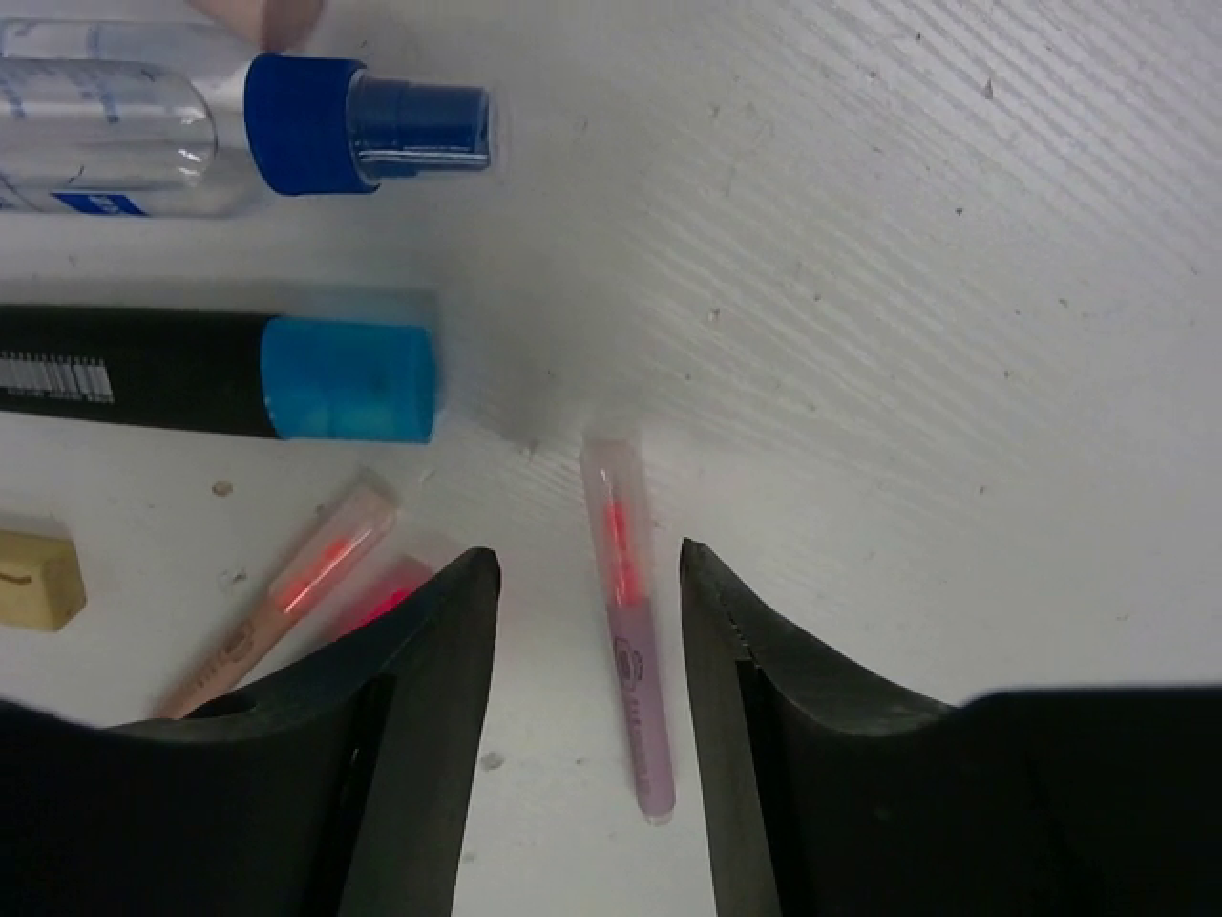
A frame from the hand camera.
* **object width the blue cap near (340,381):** 0.024 m.
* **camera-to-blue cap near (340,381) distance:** 0.153 m.
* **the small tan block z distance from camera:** 0.186 m.
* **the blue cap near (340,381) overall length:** 0.035 m.
